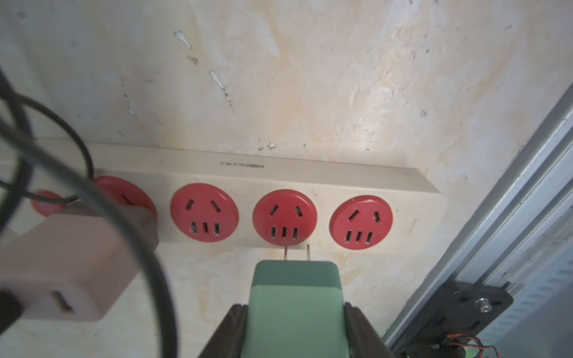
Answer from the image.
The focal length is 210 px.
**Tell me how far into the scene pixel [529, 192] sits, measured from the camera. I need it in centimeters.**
approx. 14.9 cm

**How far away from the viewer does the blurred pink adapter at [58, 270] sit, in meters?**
approx. 0.069 m

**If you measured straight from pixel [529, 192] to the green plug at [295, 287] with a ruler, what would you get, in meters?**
approx. 0.182 m

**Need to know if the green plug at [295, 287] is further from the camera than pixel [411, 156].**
nope

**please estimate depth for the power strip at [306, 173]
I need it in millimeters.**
approx. 120 mm

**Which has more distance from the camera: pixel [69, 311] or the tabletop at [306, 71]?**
the tabletop at [306, 71]

